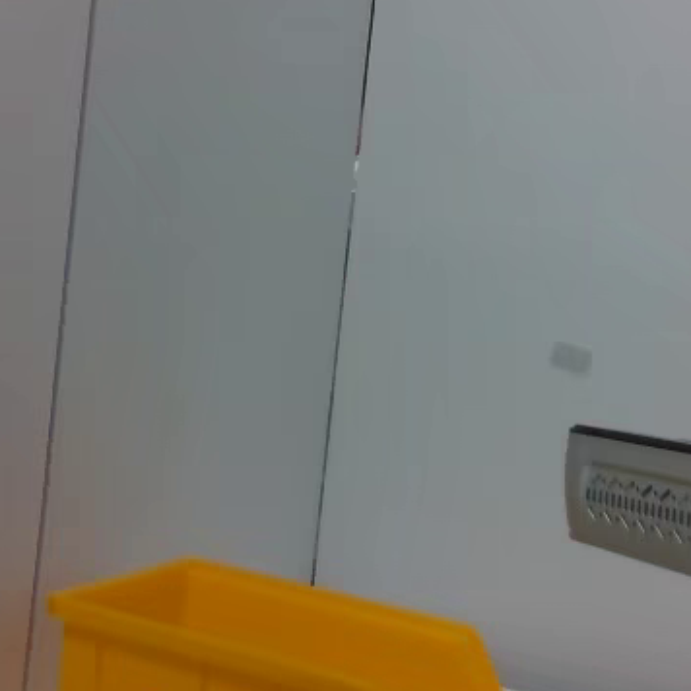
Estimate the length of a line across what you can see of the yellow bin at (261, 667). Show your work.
True size ≈ 22.5 cm
Edge pixels: (61, 667), (492, 667)
Size in the image = 492 − 61 = 431 px
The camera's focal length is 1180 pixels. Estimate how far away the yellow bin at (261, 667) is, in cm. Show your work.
Depth = focal length × true size / size in the image = 1180 × 22.5 / 431 = 61.6 cm
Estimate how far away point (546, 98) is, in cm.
98.7
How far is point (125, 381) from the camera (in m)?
0.75
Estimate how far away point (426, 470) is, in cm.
102.2
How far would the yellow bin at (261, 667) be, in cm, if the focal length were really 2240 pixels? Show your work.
Depth = focal length × true size / size in the image = 2240 × 22.5 / 431 = 116.9 cm
